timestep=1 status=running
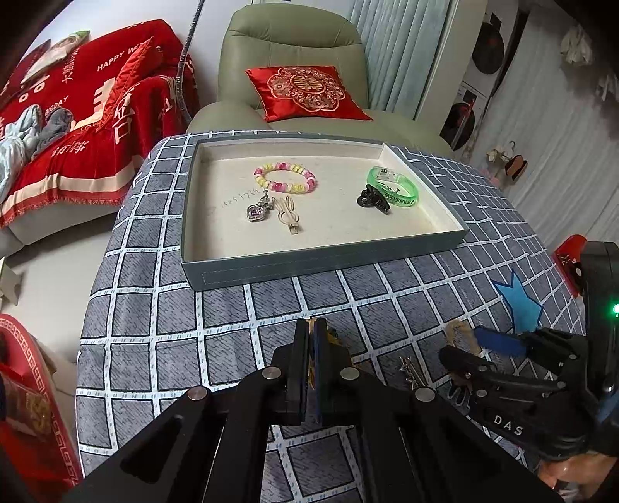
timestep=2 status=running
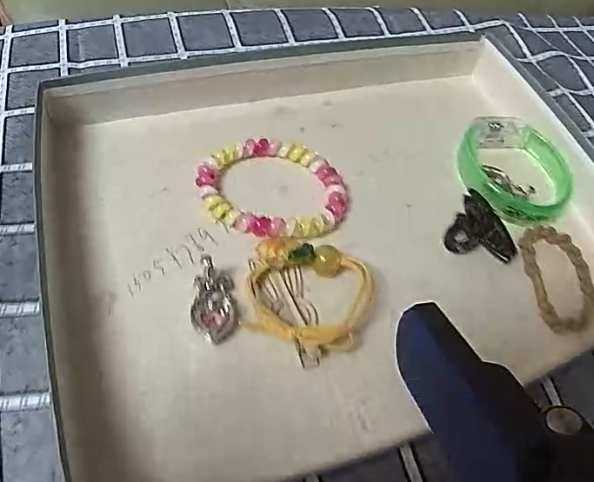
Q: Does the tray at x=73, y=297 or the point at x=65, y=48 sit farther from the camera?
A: point at x=65, y=48
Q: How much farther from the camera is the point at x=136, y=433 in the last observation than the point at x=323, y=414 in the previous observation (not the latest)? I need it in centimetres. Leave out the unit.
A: 12.0
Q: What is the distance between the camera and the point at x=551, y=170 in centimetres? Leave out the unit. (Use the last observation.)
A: 30.3
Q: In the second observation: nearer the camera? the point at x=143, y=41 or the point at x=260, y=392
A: point at x=260, y=392
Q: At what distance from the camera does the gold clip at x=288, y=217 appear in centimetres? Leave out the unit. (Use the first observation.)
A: 22.6
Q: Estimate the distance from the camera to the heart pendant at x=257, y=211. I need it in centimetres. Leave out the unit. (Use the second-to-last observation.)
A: 22.0
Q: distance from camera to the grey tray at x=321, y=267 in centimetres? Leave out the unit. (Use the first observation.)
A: 19.4
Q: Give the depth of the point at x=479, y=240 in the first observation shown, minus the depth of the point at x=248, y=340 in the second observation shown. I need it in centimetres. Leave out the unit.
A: 7.2
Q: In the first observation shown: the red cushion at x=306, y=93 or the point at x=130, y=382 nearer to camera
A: point at x=130, y=382
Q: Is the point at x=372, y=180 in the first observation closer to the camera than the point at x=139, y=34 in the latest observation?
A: Yes.
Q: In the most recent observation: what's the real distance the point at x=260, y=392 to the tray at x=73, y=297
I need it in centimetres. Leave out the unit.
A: 8.7
